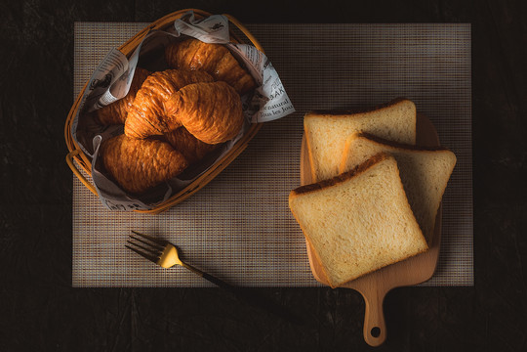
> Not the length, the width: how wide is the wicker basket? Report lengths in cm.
The wicker basket: about 16.5 centimetres.
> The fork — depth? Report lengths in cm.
I'd say 73.7 centimetres.
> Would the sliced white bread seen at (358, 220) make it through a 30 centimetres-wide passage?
yes
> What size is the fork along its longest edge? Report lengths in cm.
Around 21.5 centimetres, longest side.
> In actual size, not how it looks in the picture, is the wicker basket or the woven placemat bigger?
Probably the woven placemat.
